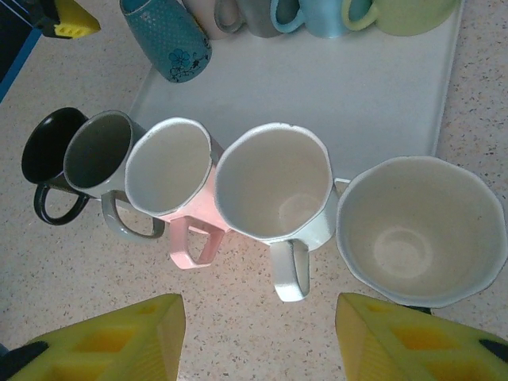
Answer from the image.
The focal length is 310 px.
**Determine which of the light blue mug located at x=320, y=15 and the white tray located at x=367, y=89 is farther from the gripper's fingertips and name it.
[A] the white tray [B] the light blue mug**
B

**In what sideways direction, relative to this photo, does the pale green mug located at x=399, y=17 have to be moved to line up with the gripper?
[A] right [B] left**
B

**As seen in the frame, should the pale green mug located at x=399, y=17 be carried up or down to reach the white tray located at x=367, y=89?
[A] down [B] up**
A

